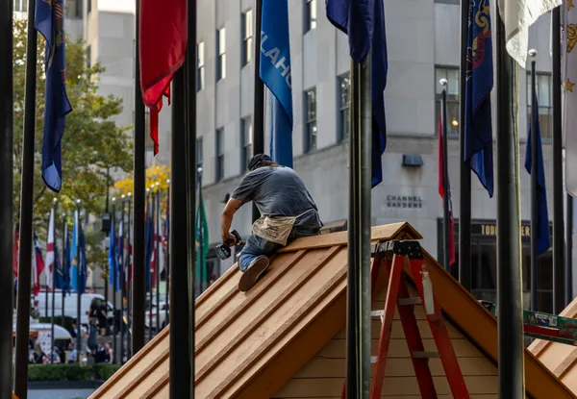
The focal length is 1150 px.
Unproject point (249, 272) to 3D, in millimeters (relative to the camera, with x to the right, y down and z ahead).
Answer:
(-387, 726, 11430)

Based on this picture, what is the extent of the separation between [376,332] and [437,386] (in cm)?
69

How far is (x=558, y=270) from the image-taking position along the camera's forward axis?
2197cm

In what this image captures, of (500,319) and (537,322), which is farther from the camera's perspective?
(537,322)

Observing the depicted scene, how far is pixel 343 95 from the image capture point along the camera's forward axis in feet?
130

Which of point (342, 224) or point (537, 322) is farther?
point (342, 224)

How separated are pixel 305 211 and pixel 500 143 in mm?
3779

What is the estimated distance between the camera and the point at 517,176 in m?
8.24

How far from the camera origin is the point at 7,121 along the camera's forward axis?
815 centimetres

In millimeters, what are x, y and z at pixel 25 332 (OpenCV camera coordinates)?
(-3548, 1790, 15531)

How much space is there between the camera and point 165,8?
9.31 metres

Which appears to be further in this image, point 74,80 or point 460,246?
point 74,80

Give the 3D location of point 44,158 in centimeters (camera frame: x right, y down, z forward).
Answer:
(-339, -57, 1600)

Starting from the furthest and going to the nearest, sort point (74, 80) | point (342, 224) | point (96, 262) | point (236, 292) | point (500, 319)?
point (96, 262)
point (74, 80)
point (342, 224)
point (236, 292)
point (500, 319)

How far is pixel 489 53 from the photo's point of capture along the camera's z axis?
1425 cm

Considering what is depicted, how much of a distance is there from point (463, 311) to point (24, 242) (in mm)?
7518

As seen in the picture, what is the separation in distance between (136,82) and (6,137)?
26.5 ft

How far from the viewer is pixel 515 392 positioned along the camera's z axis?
26.1 ft

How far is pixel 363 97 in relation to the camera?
29.5 feet

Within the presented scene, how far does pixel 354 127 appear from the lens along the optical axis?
8.93 meters

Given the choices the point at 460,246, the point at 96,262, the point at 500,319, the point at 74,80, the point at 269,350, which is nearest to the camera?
the point at 500,319

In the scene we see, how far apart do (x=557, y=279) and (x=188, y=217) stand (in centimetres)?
1433

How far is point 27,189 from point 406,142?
80.9 ft
